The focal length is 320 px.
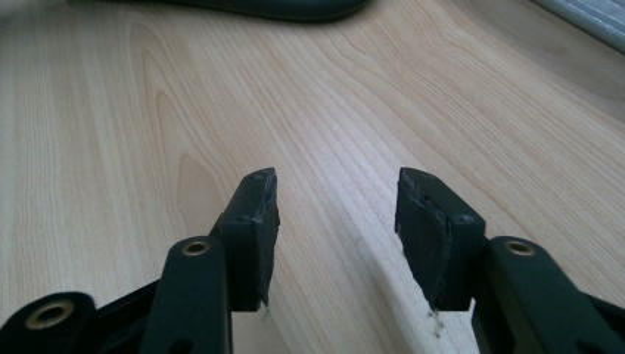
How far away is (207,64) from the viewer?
222 mm

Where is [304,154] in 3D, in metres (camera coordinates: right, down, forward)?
(-0.004, -0.012, 0.176)

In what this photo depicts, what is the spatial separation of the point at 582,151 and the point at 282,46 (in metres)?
0.183

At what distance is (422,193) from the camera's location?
0.281 feet

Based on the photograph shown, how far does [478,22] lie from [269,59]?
0.139 meters

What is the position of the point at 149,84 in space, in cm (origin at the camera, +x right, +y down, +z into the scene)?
(-11.2, -6.3, 22.0)

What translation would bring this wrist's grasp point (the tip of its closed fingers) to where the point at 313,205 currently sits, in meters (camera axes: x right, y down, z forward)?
(-0.008, 0.008, 0.049)

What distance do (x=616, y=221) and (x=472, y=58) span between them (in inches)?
4.42

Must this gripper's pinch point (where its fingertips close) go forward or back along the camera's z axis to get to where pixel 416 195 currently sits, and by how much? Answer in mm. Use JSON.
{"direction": "back", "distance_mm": 24}

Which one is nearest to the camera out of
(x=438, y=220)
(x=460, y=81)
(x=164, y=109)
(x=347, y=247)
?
(x=438, y=220)

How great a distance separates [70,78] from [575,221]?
32.3 centimetres

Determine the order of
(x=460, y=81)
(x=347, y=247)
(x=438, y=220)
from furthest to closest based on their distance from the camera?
(x=460, y=81) → (x=347, y=247) → (x=438, y=220)

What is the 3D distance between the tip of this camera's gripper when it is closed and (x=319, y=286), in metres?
0.052

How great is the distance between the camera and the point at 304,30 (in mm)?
225

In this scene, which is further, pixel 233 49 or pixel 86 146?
pixel 233 49

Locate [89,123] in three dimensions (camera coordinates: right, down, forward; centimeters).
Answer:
(-14.7, -3.5, 21.0)

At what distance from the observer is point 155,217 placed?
0.170m

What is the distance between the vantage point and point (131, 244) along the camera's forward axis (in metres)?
0.165

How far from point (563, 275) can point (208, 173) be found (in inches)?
6.29

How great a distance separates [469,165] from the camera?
160 mm

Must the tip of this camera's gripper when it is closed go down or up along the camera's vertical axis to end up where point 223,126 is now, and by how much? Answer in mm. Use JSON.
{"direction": "up", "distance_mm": 37}

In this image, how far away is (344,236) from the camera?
152 mm

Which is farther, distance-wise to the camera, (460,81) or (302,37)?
(302,37)

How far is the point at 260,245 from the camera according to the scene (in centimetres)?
7.5

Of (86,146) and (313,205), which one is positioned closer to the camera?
(313,205)

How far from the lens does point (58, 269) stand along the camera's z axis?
0.536 feet

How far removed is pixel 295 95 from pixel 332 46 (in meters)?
0.047
